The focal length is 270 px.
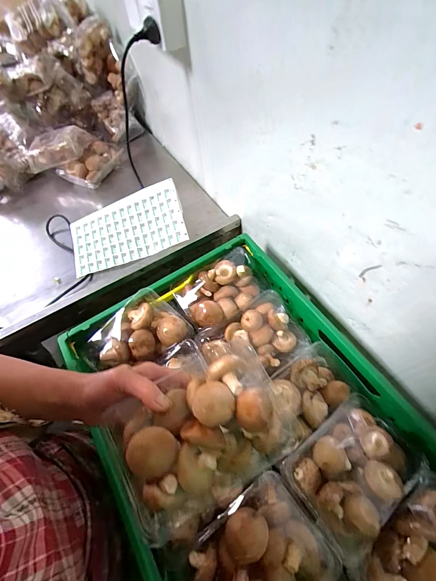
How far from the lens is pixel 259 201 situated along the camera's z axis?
528mm

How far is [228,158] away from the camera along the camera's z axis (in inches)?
42.30

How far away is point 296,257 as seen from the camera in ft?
1.652

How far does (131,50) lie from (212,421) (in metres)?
0.745

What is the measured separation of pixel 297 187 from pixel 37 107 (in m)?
0.755

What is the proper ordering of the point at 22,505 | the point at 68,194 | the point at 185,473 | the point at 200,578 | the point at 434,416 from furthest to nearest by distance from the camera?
the point at 68,194 → the point at 434,416 → the point at 200,578 → the point at 185,473 → the point at 22,505

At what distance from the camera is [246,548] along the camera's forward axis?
0.314 m

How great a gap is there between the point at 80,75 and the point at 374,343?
986mm

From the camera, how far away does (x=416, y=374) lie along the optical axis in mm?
386

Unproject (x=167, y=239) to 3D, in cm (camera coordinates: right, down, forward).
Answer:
(-11.0, -11.1, 58.4)

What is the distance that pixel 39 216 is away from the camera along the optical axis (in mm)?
812

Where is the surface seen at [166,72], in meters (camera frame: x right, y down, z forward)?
(-0.112, -0.478, 0.585)

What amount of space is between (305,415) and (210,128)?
0.883m

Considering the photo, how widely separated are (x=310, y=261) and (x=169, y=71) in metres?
0.508

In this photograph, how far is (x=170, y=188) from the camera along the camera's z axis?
1.940ft

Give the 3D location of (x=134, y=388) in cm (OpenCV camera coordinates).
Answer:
(-8.1, 9.5, 25.8)

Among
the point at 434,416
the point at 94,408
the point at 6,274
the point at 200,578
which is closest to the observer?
the point at 94,408

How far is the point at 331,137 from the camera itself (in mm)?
318

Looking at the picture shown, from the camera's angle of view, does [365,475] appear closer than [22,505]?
No

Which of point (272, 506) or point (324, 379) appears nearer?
point (272, 506)

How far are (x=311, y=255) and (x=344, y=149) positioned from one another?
188 mm

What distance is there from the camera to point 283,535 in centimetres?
32.8

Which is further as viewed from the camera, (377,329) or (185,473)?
(377,329)
